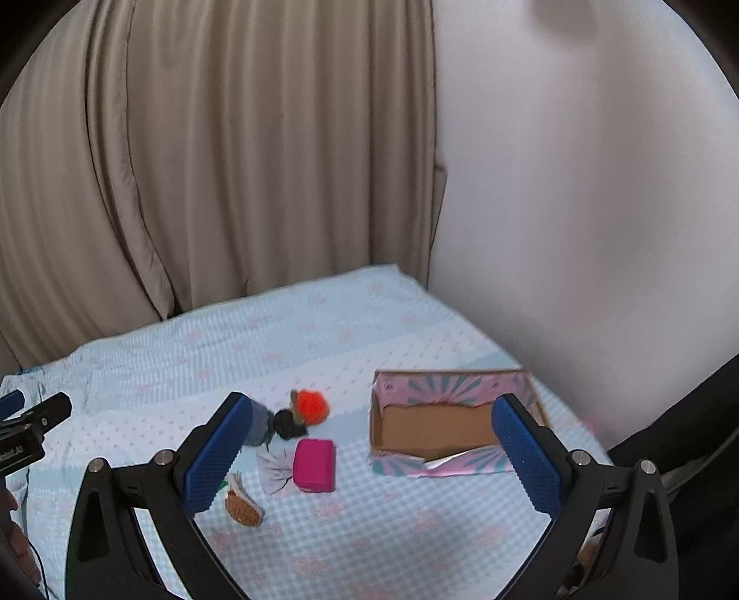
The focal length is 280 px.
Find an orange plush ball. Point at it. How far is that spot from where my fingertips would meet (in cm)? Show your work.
Where the fingertips would meet: pixel (373, 391), depth ≈ 12.9 cm
Orange plush ball: pixel (309, 405), depth ≈ 54.3 cm
Ahead = object depth - fingertip depth = 54.3 - 12.9 = 41.4 cm
Right of the fingertips ≈ -12.8 cm
Down from the fingertips ≈ 14.8 cm
Distance = √(ahead² + right² + down²) = √(41.4² + (-12.8)² + 14.8²) = 45.8 cm
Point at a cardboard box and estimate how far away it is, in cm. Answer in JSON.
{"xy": [429, 419], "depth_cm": 54.0}
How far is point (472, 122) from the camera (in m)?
0.701
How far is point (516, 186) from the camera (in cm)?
66.0
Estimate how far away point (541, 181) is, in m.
0.578
